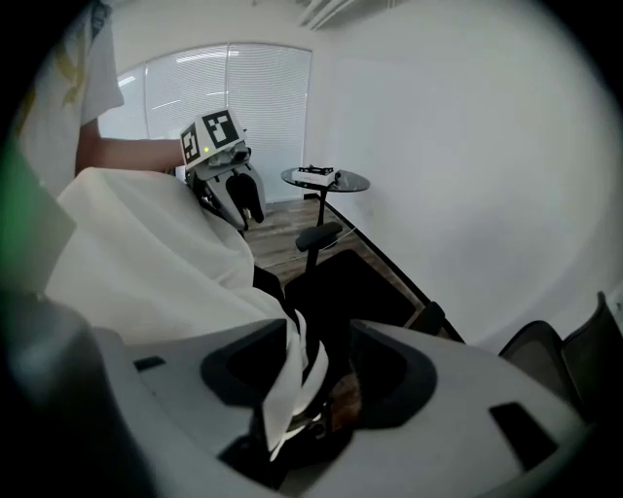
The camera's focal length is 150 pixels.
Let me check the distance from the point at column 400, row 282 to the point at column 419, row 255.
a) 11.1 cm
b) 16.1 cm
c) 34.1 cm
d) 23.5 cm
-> c)
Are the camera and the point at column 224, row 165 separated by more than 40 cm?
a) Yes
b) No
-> b)
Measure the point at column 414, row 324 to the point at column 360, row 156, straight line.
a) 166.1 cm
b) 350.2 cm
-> a)
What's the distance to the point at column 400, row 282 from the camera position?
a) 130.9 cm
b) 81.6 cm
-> a)
